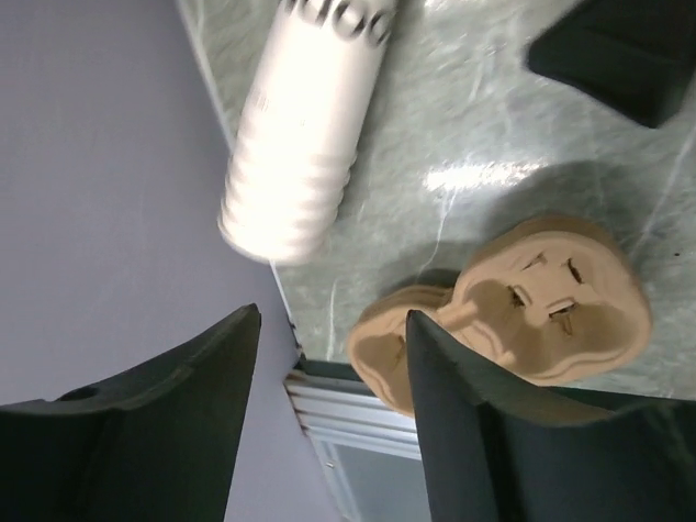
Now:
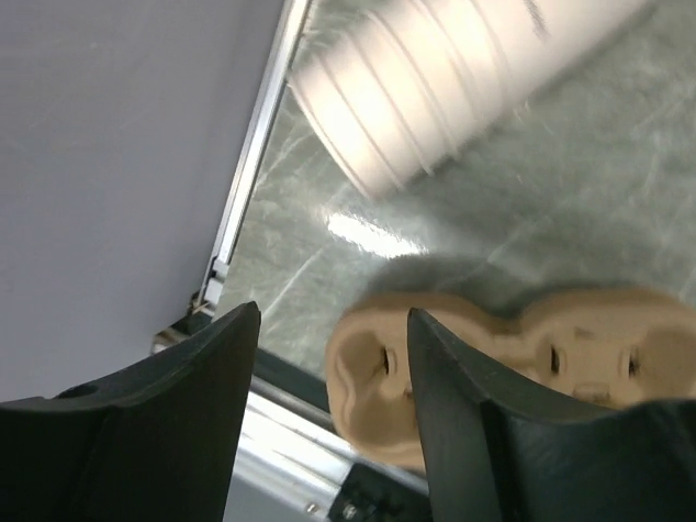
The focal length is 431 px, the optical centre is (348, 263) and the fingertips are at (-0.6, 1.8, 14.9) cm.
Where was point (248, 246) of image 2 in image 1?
[295, 303]
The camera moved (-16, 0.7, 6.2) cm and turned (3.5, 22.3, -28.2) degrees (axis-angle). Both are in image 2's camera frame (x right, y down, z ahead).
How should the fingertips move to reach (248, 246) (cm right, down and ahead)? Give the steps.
Match in image 1: (295, 303)
Lens distortion: small
With the camera's turn undone = (295, 303) rotated by (-3.5, -22.3, 28.2) degrees = (90, 257)
Disparity in x = 90 - 248 = -158 px
Pixels from centre = 90 - 348 = -258 px
Depth = (focal length · move right - pixels from centre · move ahead) / disparity = (431 · (-16) - (-258) · 6.2) / (-158) = (-6896 - (-1599.6)) / (-158) = -5296.4 / (-158) = 33.5 cm
Right of the camera = (x - centre x) · depth / focal length = (248 - 348) · 33.5 / 431 = -7.8 cm
Down from the camera = (y - centre y) · depth / focal length = (246 - 263) · 33.5 / 431 = -1.3 cm
From the fingertips = (right, down, depth) - fingertips = (-7.8, -1.3, 33.5) - (-0.6, 1.8, 14.9) = (-7.2, -3.1, 18.6) cm
Would the fingertips close on that exact spot? no
